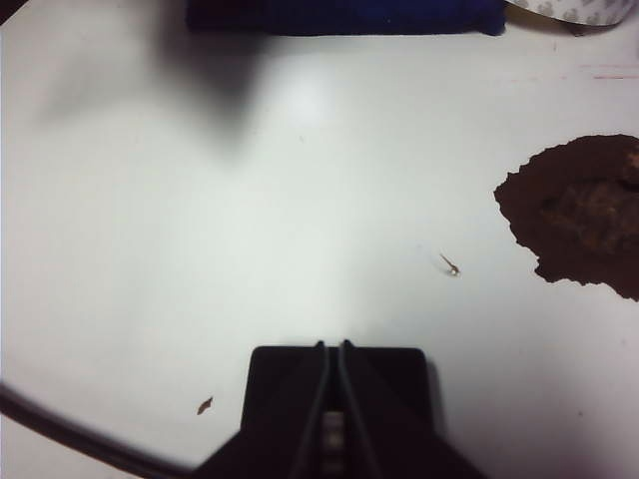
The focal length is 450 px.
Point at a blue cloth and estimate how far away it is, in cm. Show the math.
Location: (281, 17)
Endpoints: (187, 17), (503, 17)
Apparent span = 503 - 187 = 316 px
True span ≈ 19.3 cm
Distance from the camera = focal length · true span / apparent span = 450 · 19.3 / 316 = 27.5 cm
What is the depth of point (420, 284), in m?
0.171
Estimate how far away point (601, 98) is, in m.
0.244
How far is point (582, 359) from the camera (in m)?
0.157
